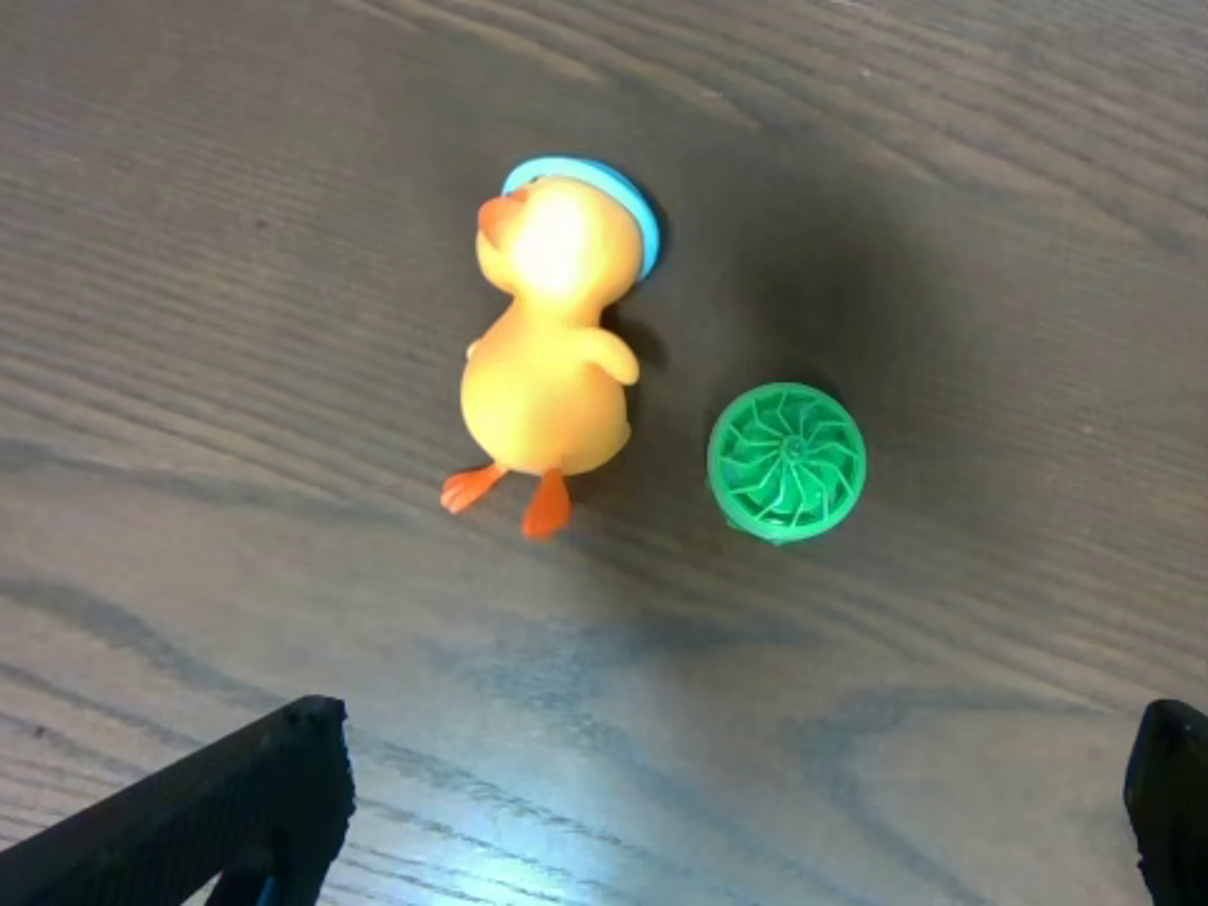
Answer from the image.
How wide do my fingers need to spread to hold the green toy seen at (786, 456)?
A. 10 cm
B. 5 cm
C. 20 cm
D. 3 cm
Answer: B.
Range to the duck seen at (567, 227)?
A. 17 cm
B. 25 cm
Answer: B.
